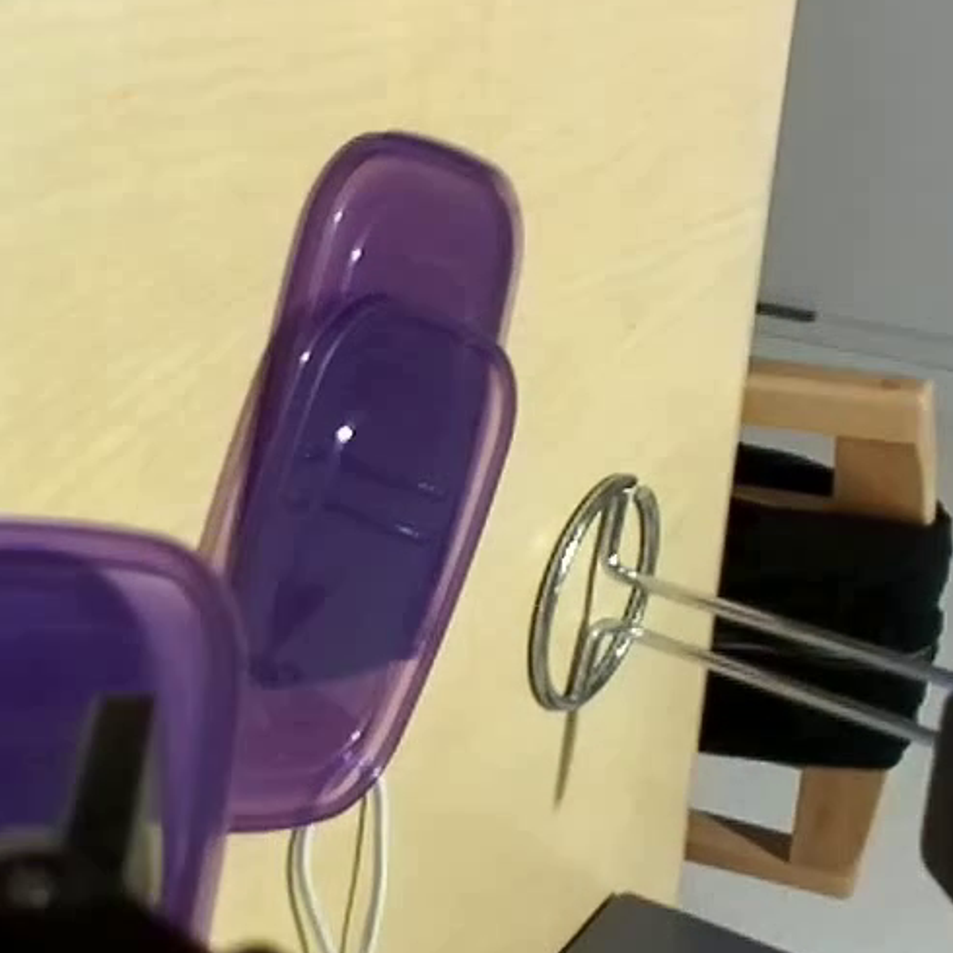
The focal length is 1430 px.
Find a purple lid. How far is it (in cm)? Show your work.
Location: (380, 403)
Edges: (252, 829), (459, 152)
Size in pixels = √((459 − 252)² + (829 − 152)²) = 708 px
Actual size ≈ 27.5 cm
Depth = focal length × actual size / size in pixels = 1430 × 27.5 / 708 = 55.5 cm
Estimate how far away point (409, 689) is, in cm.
62.3
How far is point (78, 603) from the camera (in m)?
0.303
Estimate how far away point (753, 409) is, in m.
0.931
